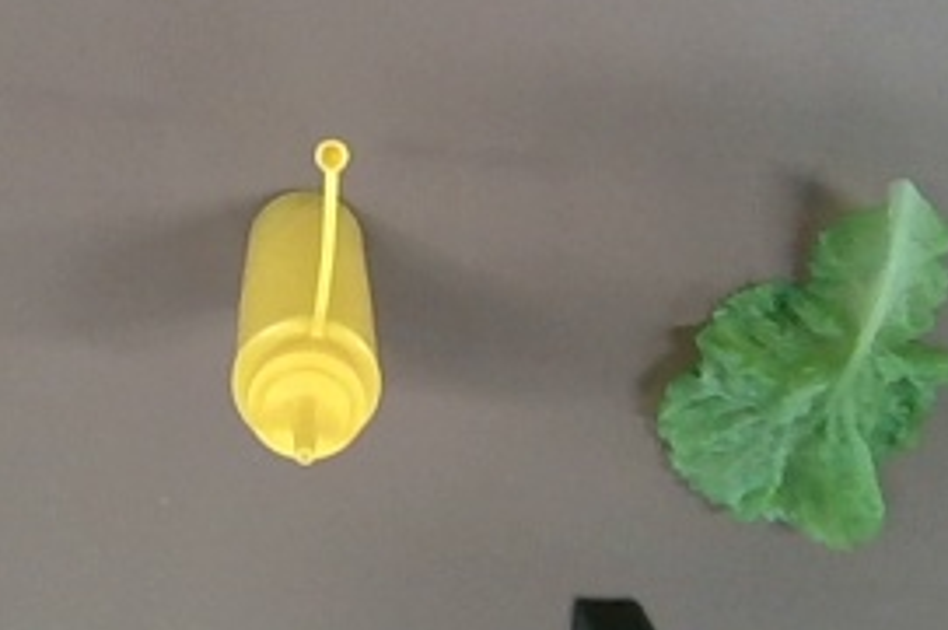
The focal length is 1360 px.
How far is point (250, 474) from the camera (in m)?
0.598
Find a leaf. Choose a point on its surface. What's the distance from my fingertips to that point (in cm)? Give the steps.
Where the fingertips would meet: at (185, 628), depth ≈ 16.4 cm
Leaf: at (813, 376), depth ≈ 55.9 cm
Ahead = object depth - fingertip depth = 55.9 - 16.4 = 39.5 cm
Right of the fingertips ≈ 23.4 cm
Down from the fingertips ≈ 4.0 cm
Straight-line distance = √(ahead² + right² + down²) = √(39.5² + 23.4² + 4.0²) = 46.1 cm
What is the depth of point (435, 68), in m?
0.549
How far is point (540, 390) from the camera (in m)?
0.587
